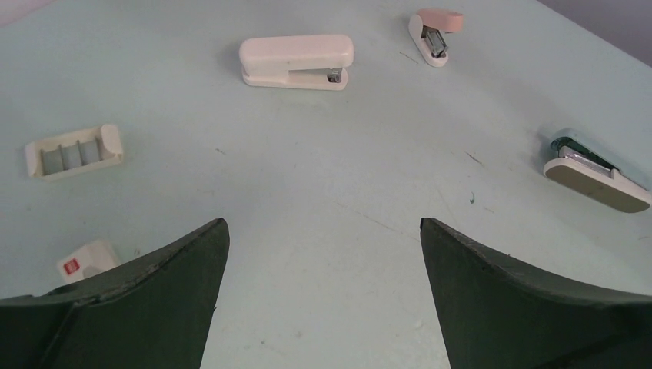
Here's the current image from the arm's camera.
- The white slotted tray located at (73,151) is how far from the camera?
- 268 mm
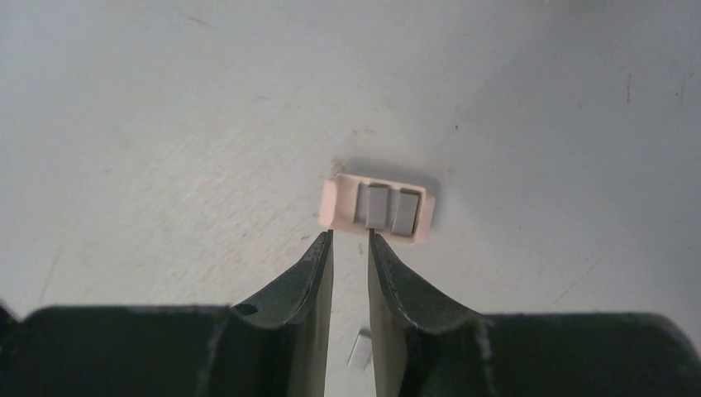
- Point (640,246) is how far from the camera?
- 220 mm
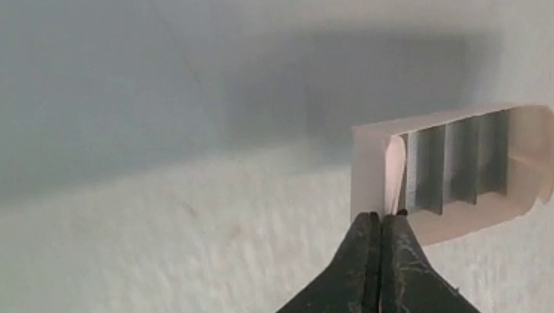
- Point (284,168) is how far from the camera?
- 166 mm
